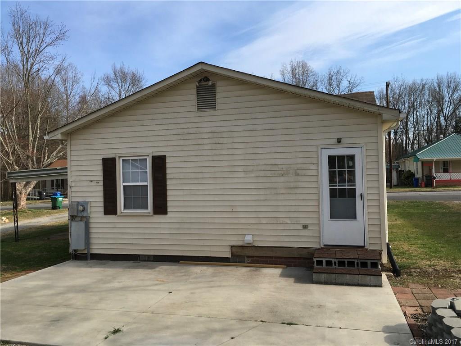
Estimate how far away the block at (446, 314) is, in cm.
462.6
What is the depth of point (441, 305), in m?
4.90
